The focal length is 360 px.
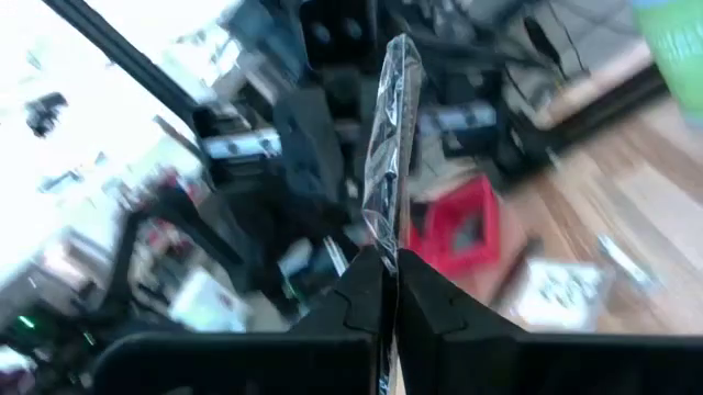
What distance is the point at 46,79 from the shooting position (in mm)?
3038

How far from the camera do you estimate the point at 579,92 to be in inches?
25.92

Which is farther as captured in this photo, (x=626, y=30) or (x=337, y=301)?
(x=626, y=30)

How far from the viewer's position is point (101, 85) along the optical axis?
3.29 metres

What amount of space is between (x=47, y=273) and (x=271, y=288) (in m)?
3.77

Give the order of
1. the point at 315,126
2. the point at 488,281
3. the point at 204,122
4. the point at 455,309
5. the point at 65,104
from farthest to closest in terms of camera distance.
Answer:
the point at 65,104, the point at 488,281, the point at 204,122, the point at 315,126, the point at 455,309

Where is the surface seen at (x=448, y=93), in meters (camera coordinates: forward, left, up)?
(0.213, -0.058, 0.063)

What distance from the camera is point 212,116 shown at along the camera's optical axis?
0.710 ft

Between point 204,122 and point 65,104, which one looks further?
point 65,104

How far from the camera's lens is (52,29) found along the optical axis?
298.4 centimetres

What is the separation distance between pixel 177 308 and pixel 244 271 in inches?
87.38

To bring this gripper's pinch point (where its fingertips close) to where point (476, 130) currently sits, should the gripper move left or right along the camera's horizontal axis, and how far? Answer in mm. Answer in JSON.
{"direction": "right", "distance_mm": 67}

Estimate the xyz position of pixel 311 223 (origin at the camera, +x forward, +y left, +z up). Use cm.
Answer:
(71.3, 8.0, -4.9)

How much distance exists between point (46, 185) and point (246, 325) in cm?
230.3

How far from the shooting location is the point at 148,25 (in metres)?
3.30

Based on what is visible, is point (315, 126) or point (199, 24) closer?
point (315, 126)

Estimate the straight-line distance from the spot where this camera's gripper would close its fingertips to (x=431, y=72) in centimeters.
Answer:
14.5

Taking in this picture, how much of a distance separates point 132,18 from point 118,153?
1.26 meters

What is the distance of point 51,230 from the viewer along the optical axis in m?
3.38

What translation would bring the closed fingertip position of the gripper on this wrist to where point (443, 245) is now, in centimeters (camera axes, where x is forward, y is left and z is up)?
(49.1, -14.4, -6.0)

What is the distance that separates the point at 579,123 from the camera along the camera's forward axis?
590mm

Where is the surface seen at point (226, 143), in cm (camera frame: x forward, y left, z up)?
(21.6, 7.6, 3.4)

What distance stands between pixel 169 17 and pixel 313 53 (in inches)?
154.45

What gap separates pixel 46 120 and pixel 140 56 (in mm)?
3621

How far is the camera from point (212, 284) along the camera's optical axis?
2.95 metres

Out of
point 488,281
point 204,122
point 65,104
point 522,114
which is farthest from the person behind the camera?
point 65,104

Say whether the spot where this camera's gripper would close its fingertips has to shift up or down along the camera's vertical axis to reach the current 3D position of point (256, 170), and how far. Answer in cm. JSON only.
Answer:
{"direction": "up", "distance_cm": 3.7}
